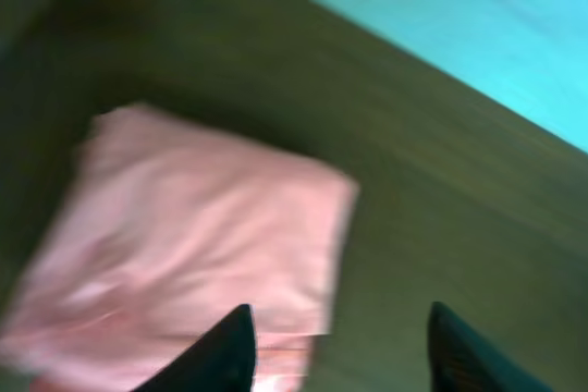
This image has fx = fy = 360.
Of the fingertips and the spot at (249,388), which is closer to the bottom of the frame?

the spot at (249,388)

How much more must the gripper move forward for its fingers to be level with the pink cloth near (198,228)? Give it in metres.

0.168 m

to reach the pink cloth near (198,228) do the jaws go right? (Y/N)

N

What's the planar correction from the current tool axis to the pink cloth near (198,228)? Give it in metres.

0.114 m left, then 0.073 m down

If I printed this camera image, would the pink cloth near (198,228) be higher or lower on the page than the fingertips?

higher

